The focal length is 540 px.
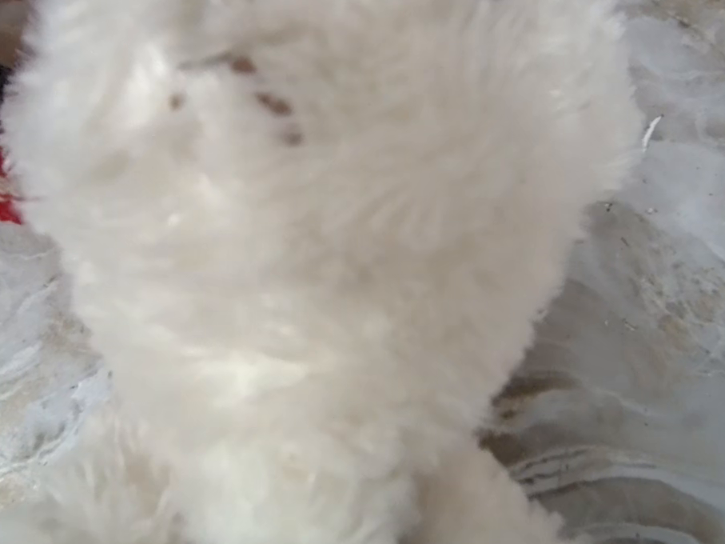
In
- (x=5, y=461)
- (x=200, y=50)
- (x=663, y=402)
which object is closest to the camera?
(x=200, y=50)

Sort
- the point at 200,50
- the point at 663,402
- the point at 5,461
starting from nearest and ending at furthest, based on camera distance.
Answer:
the point at 200,50 → the point at 5,461 → the point at 663,402

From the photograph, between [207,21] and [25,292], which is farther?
[25,292]

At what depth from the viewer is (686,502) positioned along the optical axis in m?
0.178

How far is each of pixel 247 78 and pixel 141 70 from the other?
0.012 meters

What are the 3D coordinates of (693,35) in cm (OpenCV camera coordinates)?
(12.5, -8.6, 22.1)

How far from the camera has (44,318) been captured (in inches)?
6.35

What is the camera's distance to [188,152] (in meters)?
0.058

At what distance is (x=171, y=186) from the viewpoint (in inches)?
2.33

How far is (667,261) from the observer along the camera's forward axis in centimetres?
19.6

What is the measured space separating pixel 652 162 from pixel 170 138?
0.193 meters

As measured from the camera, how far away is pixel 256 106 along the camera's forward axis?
0.059 metres

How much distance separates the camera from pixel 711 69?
0.218m

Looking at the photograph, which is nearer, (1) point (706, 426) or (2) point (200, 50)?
(2) point (200, 50)

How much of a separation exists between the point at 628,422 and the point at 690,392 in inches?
0.90

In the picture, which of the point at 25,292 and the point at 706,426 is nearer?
the point at 25,292

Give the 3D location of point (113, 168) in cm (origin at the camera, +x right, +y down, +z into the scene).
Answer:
(-2.9, -1.1, 5.9)

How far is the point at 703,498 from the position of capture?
0.179 metres

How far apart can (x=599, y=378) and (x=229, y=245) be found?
15.5 cm

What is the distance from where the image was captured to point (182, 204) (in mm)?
60

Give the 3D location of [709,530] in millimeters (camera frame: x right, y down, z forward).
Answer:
(99, 70, 177)

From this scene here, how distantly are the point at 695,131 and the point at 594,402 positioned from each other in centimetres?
10.3
